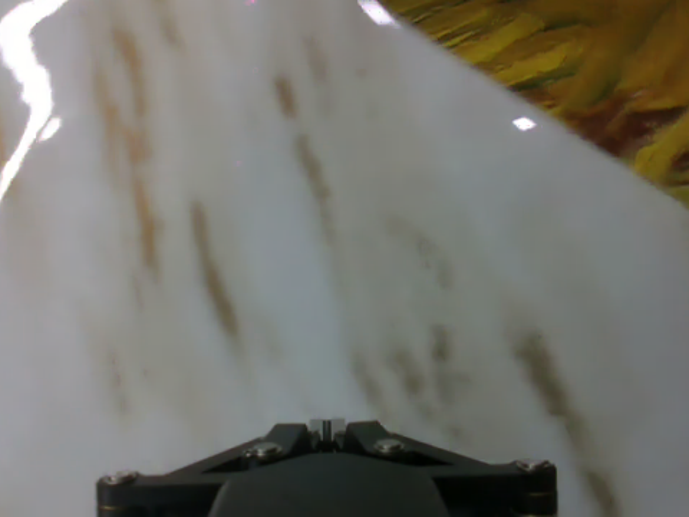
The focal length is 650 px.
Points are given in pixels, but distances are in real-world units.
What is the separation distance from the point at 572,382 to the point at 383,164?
0.411ft

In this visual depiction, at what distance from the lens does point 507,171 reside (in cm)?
28.6

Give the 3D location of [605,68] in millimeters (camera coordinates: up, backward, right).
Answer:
(83, -284, 113)

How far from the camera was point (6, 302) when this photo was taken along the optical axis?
298 millimetres

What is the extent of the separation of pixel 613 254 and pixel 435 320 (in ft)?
0.268

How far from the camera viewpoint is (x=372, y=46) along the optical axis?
0.951 feet

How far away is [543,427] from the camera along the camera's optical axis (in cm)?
28.3

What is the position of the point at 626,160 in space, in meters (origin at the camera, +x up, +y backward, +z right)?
(0.043, -0.283, 0.122)

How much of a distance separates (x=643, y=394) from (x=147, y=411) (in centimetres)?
21.8

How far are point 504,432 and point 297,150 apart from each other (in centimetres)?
15.4

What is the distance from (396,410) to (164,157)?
155 millimetres

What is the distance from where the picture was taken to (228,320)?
0.958 feet

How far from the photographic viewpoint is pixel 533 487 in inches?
4.47

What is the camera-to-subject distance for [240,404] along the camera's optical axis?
0.291 metres

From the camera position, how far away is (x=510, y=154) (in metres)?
0.286

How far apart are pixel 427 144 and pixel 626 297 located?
10.9cm

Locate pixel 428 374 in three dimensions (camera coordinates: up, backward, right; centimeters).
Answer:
(-5.1, -28.6, 3.7)

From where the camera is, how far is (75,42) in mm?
298
